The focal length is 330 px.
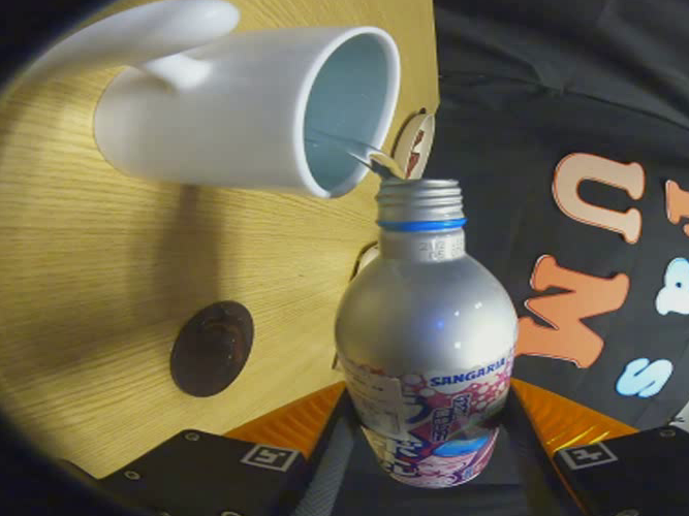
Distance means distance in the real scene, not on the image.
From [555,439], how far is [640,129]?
99.4 centimetres

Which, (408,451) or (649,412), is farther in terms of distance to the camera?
(649,412)

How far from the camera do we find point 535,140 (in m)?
0.676

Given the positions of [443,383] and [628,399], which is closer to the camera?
[443,383]

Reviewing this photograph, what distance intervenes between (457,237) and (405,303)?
0.030 m

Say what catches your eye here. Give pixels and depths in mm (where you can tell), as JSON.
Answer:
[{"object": "coaster", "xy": [211, 349]}, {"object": "bottle", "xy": [426, 333], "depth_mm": 94}, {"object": "cup", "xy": [246, 113]}, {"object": "table", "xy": [60, 272]}]

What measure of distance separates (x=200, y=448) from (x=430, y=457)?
9.1 centimetres

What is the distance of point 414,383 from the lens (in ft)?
0.318

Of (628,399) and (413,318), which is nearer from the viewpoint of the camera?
(413,318)

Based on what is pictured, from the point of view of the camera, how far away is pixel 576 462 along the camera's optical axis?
5.5 centimetres

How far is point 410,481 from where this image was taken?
0.126m

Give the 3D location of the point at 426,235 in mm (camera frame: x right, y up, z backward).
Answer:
(25, 8, -100)

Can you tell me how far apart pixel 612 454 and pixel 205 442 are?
120 mm

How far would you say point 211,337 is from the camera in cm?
25.7

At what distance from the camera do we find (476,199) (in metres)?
0.753

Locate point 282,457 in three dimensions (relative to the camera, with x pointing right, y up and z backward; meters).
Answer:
(-0.022, -0.064, -0.077)

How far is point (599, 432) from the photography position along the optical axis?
0.070m

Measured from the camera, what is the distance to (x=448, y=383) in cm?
9.5
